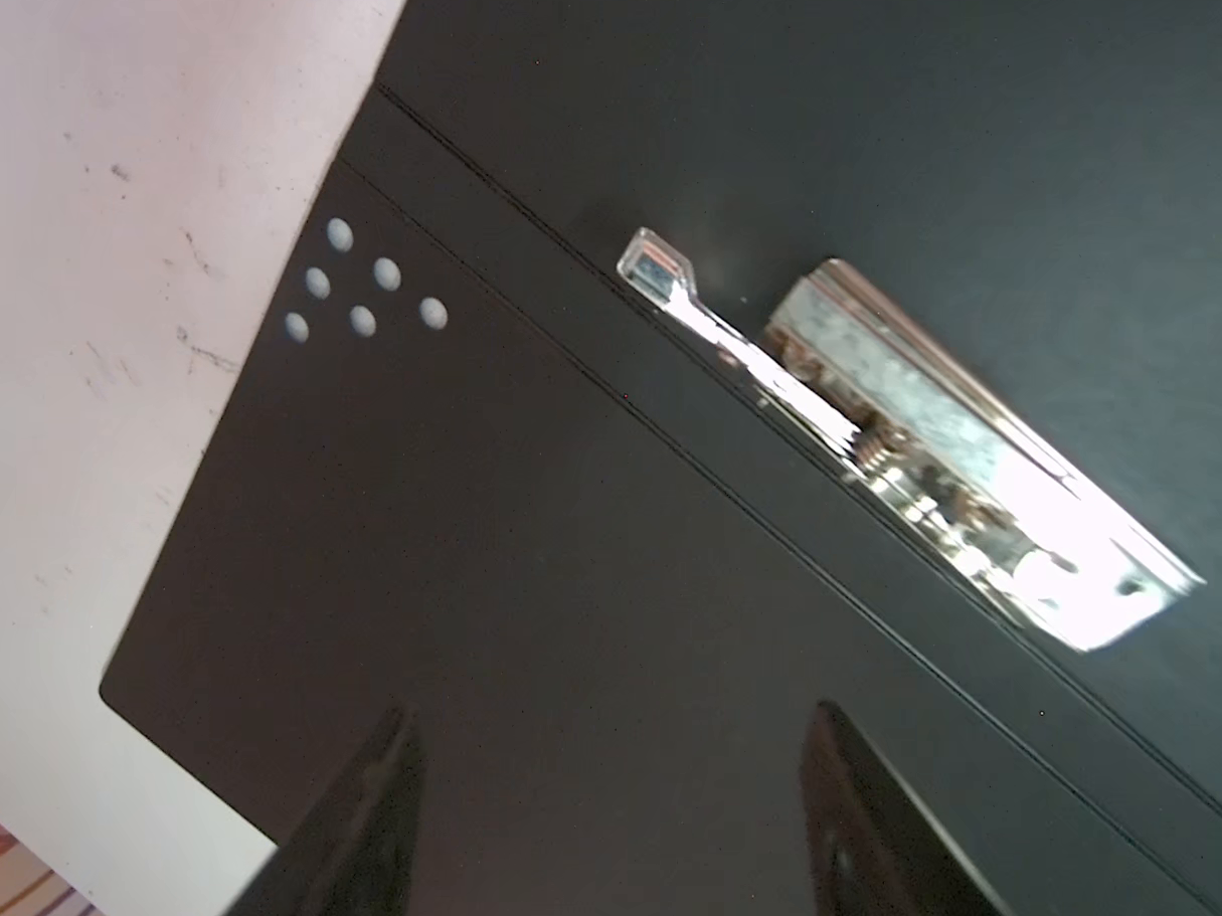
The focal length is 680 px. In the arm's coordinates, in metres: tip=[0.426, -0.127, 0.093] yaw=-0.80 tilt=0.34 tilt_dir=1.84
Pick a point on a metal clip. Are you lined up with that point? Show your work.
Metal clip: at (927, 439)
Going straight down, the gripper lands at: (689, 492)
Offset right in the image ≈ 0.052 m
Offset up in the image ≈ 0.019 m
Image right, in the arm's axes = (cos(yaw), sin(yaw)) = (cos(-0.80), sin(-0.80)) = (0.697, -0.717)
Image up, in the arm's axes = (-sin(yaw), cos(yaw)) = (0.717, 0.697)
Move = offset right × image right + offset up × image up = 0.052 × (0.697, -0.717) + 0.019 × (0.717, 0.697) = (0.050, -0.024) m
Target = tip + move = (0.426, -0.127) + (0.050, -0.024) = (0.476, -0.151) m
Length of the move = √(0.050² + (-0.024)²) = 0.055 m
Lined up (within 0.02 m)? 0.055 ≥ 0.02, so no
